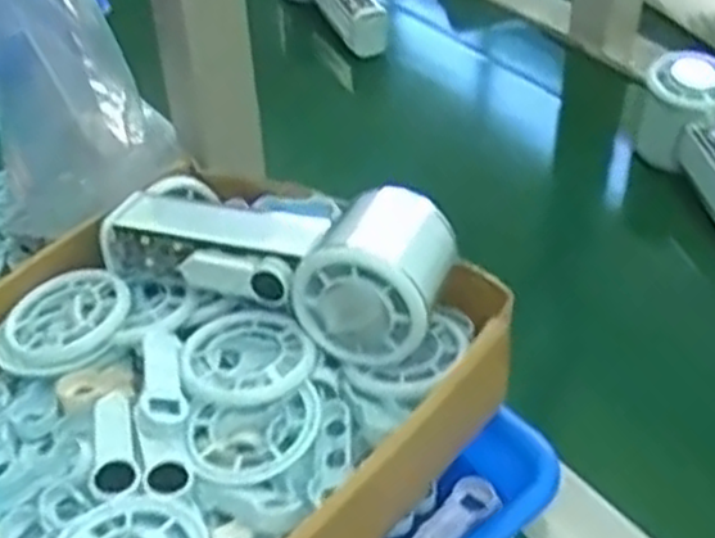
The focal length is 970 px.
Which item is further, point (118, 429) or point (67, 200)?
point (67, 200)

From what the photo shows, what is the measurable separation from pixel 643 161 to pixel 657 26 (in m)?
0.164

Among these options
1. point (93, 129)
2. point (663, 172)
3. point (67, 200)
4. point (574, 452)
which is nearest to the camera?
point (93, 129)

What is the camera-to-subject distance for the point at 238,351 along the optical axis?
427mm

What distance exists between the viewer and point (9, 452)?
405mm

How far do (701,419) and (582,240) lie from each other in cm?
24.1

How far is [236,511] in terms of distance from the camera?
371 mm

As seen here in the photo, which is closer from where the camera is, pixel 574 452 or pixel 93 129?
pixel 93 129

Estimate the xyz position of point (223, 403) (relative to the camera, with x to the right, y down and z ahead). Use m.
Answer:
(-0.055, 0.055, 0.401)

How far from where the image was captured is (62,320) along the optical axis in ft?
1.454

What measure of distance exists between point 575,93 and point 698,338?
1.039 ft

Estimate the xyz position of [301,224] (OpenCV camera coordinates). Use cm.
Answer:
(-2.7, -2.2, 47.0)

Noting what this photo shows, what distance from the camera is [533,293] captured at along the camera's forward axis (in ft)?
3.184

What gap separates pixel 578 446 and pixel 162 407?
770mm

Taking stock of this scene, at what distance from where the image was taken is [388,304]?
0.389 metres

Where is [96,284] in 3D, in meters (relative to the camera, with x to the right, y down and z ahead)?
(-0.119, 0.007, 0.449)

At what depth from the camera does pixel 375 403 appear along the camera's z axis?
0.406m

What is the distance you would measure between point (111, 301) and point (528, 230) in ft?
1.814

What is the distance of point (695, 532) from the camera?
1041mm

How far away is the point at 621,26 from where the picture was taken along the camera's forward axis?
71.8 cm

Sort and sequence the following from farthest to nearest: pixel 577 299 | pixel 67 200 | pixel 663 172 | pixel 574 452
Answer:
pixel 574 452 → pixel 577 299 → pixel 663 172 → pixel 67 200

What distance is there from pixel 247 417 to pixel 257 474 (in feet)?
0.103
